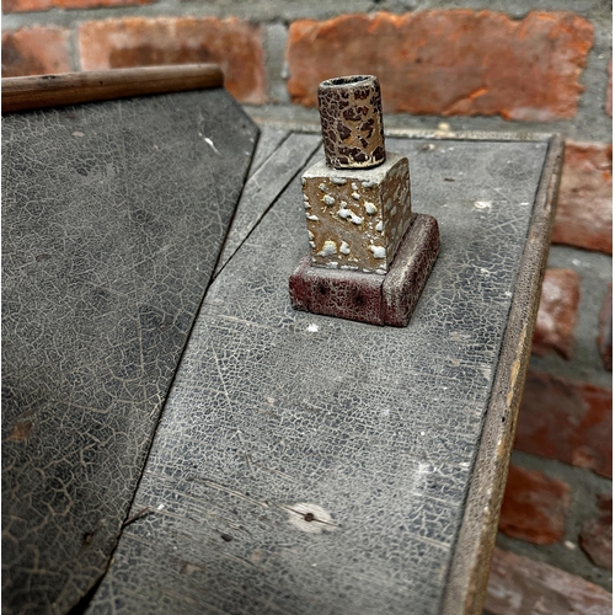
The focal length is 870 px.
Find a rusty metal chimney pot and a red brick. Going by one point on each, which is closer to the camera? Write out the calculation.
Rusty metal chimney pot: pixel (352, 122), depth ≈ 47.5 cm
Red brick: pixel (449, 60), depth ≈ 64.2 cm
Comparison: 47.5 < 64.2
Answer: rusty metal chimney pot
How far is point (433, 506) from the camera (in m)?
0.425
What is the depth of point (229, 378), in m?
0.482
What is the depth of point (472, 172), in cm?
57.5
